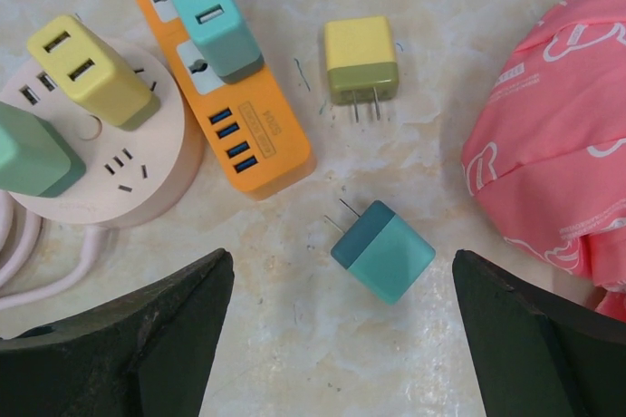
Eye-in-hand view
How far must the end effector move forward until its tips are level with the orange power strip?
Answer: 9.7cm
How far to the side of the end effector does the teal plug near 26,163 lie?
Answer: 14.4cm left
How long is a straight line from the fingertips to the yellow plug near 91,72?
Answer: 14.0cm
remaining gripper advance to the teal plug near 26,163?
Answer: 4.5cm
